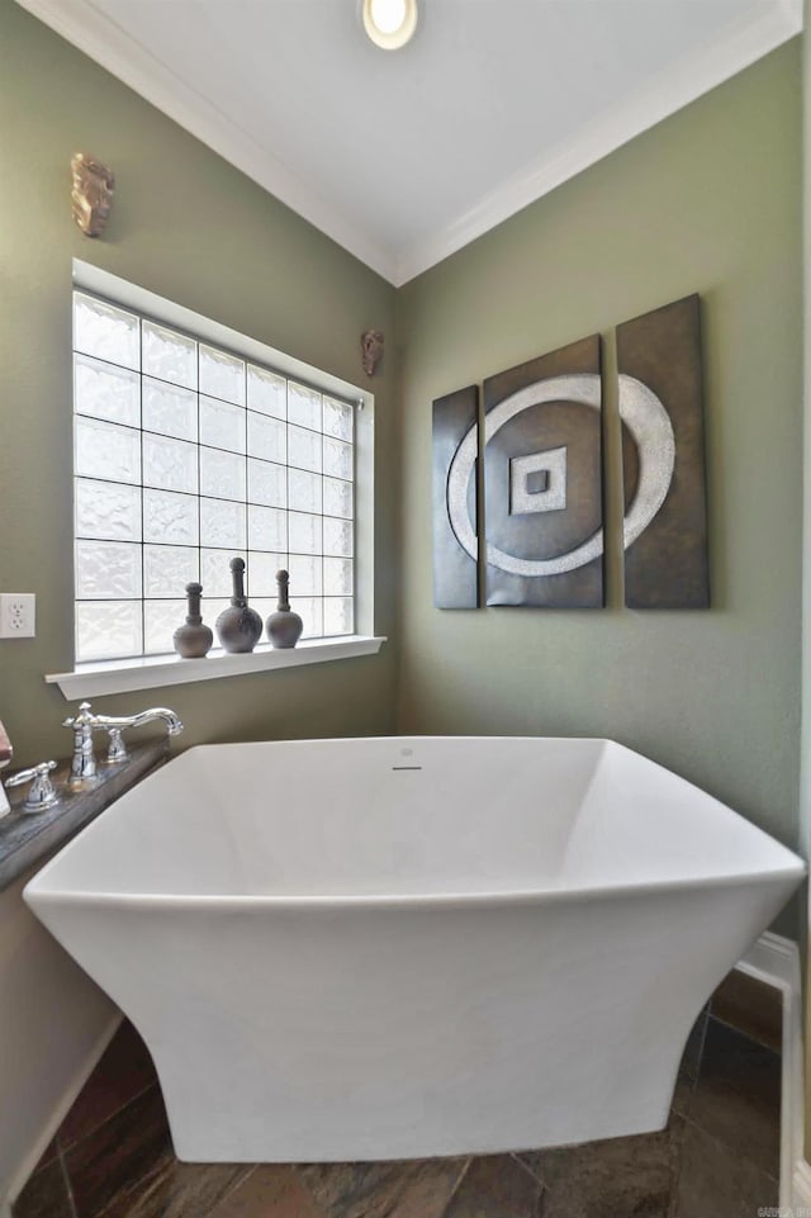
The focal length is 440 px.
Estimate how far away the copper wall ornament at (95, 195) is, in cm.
121.5
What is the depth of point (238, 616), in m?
1.593
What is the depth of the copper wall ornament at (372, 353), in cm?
204.9
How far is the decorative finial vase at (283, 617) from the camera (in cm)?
173.5
